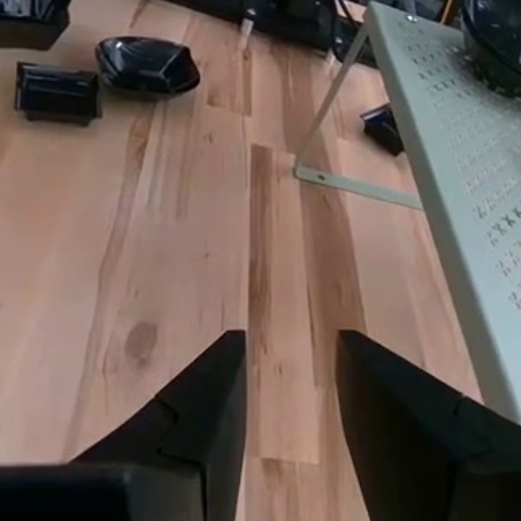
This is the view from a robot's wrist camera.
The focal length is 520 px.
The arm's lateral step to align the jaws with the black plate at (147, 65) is 3.9 in to the left.
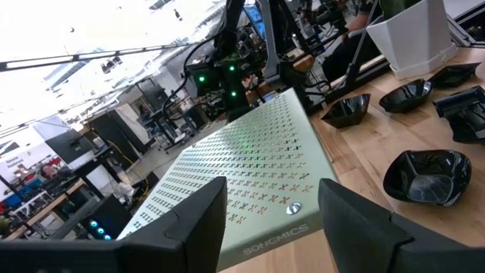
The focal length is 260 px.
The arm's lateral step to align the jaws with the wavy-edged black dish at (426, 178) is 7.4 in to the right.
